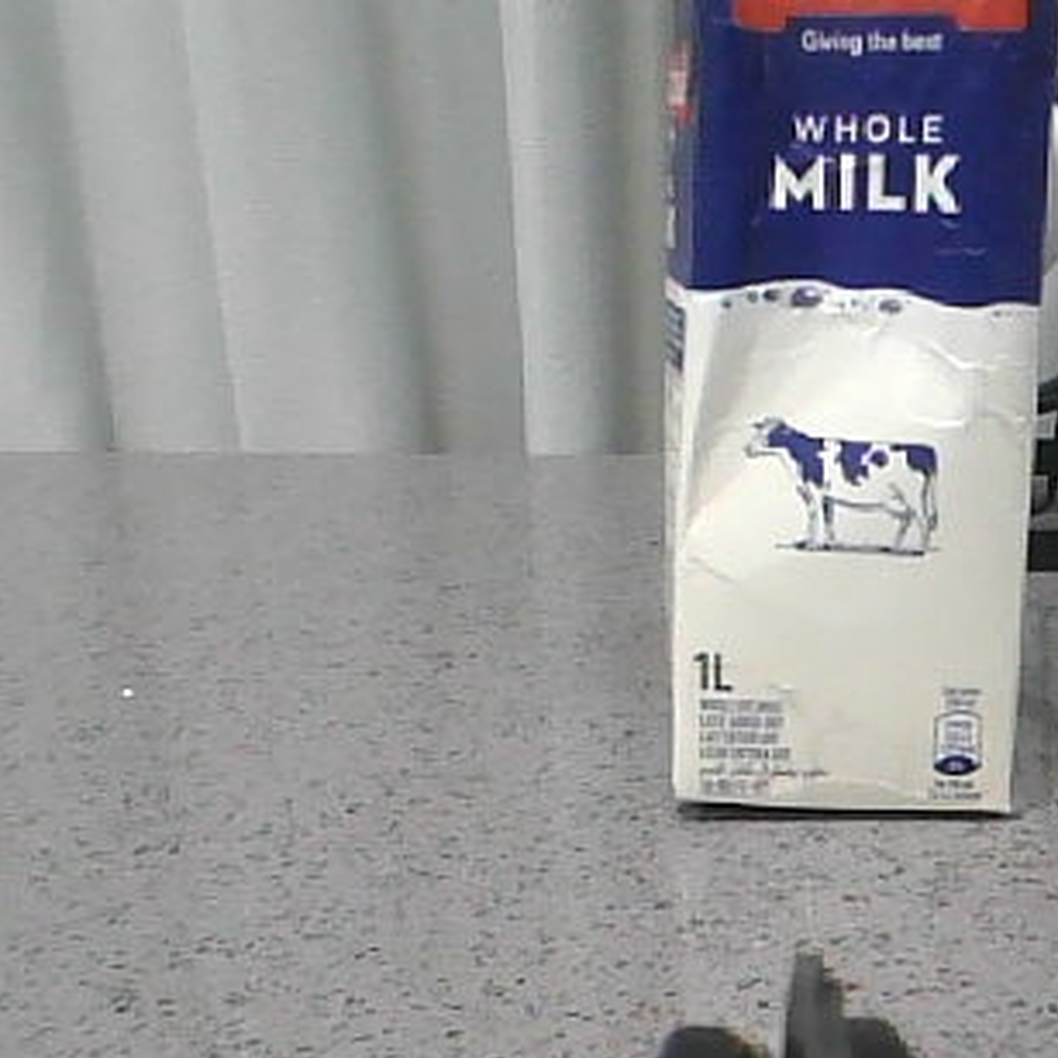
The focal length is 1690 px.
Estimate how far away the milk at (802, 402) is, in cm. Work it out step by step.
Actual span ≈ 7.1 cm
Edge pixels: (671, 400), (1033, 406)
Span in the image = √((1033 - 671)² + (406 - 400)²) = 362 px
Depth = focal length × actual span / span in the image = 1690 × 7.1 / 362 = 33.1 cm
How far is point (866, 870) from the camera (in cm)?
34.9
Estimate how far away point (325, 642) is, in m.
0.487
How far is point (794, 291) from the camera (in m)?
0.326
